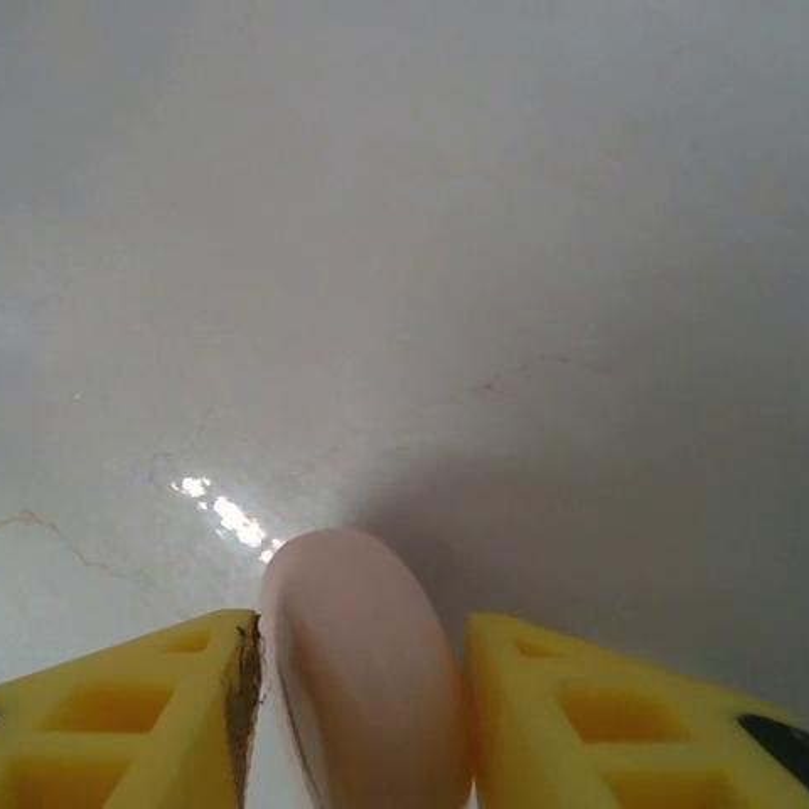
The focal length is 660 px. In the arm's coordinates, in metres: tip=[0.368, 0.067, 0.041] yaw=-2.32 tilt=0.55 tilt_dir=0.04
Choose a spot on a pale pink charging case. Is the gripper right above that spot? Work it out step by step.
Pale pink charging case: at (363, 683)
Where the gripper would land: (361, 642)
Error right in the image ≈ 0.003 m
Error up in the image ≈ -0.002 m
Image right, in the arm's axes = (cos(yaw), sin(yaw)) = (cos(-2.32), sin(-2.32)) = (-0.681, -0.732)
Image up, in the arm's axes = (-sin(yaw), cos(yaw)) = (0.732, -0.681)
Move = error right * image right + error up * image up = 0.003 * (-0.681, -0.732) + (-0.002) * (0.732, -0.681) = (-0.004, -0.001) m
New position = tip + move = (0.368, 0.067) + (-0.004, -0.001) = (0.364, 0.066) m
Distance to move = sqrt((-0.004)^2 + (-0.001)^2) = 0.004 m
Lined up (within 0.02 m)? 0.004 < 0.02, so yes
